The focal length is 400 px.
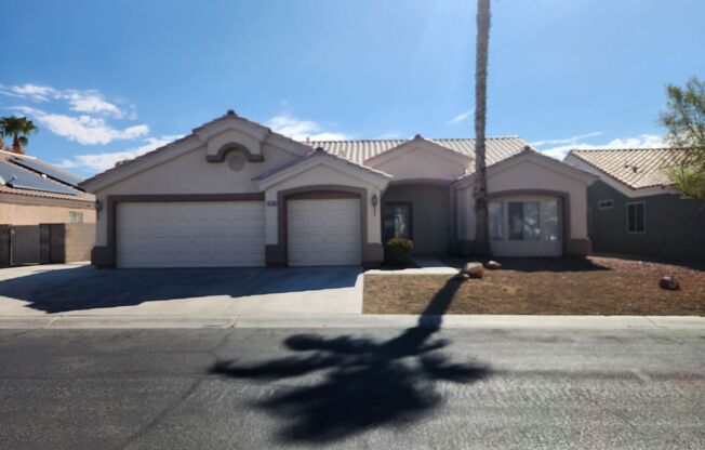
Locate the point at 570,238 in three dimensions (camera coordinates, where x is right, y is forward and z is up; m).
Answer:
(9.03, 16.53, -0.56)

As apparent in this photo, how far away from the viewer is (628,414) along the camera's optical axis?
150 inches

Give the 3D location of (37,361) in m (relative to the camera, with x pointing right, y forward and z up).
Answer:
(-4.28, 5.41, -1.86)

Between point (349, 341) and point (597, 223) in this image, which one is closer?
point (349, 341)

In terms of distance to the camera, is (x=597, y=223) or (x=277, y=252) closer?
(x=277, y=252)

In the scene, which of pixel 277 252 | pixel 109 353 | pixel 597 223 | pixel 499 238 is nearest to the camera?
pixel 109 353

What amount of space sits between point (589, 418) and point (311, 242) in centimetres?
1131

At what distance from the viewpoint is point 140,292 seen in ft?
33.3

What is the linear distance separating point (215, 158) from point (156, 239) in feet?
12.3

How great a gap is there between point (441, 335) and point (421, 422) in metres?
2.93

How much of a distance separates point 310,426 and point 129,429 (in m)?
1.63

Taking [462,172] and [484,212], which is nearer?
[484,212]

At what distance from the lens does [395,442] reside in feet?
11.0

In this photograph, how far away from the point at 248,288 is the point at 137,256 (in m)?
6.76

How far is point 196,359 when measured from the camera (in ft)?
17.8

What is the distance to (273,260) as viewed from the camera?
14.0 m

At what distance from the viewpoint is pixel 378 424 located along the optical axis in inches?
143

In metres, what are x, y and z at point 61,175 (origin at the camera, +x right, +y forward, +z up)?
(-19.13, 26.17, 3.23)

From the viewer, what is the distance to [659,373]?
4.85 meters

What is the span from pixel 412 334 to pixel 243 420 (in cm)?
345

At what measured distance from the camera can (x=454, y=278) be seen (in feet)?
36.1

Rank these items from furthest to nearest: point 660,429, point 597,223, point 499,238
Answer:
1. point 597,223
2. point 499,238
3. point 660,429

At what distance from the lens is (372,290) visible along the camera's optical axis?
32.7 ft
